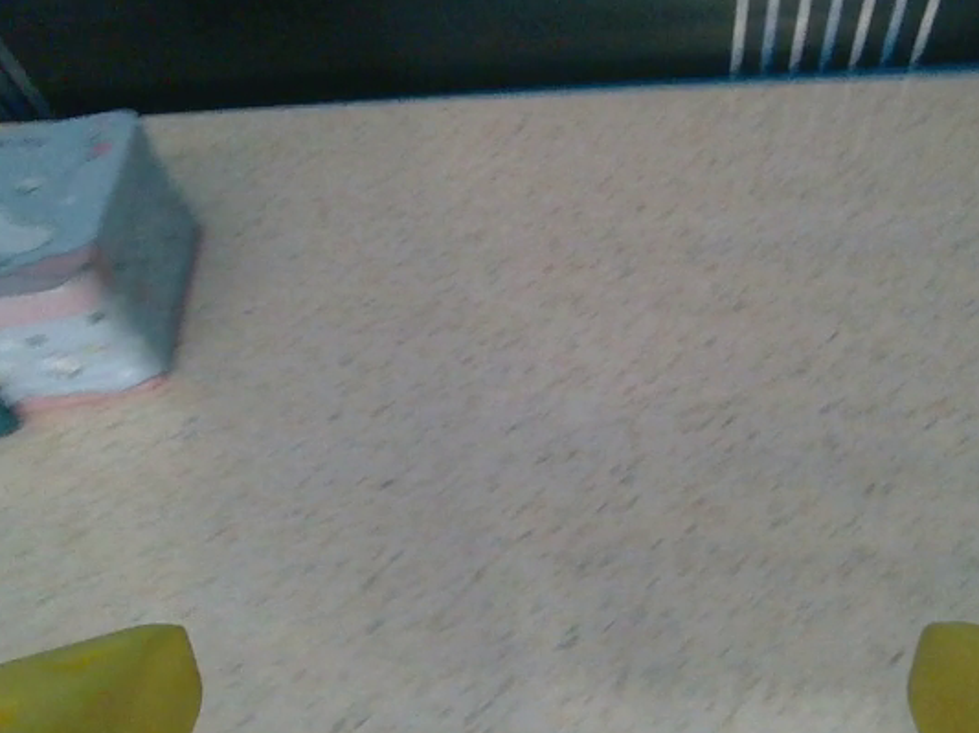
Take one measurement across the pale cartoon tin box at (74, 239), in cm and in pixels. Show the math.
Physical size ≈ 14.2 cm
Edge pixels: (74, 120), (74, 397)
Apparent size = 397 - 120 = 277 px
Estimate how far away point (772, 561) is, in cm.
26.9
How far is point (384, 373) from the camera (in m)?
0.343
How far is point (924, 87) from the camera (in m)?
0.425
